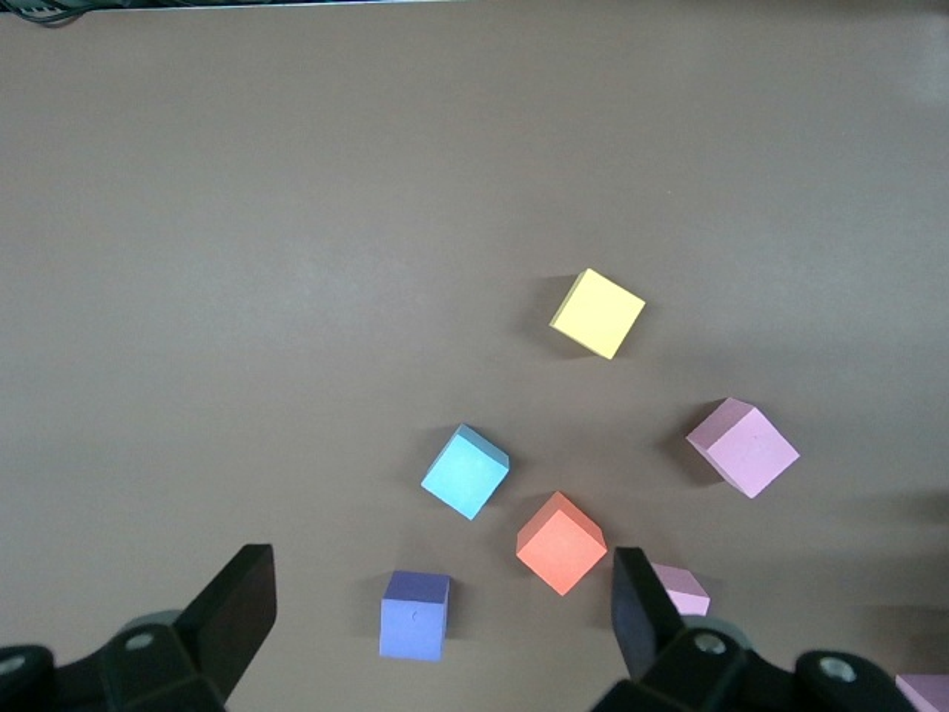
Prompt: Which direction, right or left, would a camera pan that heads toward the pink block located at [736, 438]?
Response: Right

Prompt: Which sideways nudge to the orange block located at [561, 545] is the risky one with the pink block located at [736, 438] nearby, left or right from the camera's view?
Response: Right

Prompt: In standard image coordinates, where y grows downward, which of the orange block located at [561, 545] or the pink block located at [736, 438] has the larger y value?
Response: The orange block

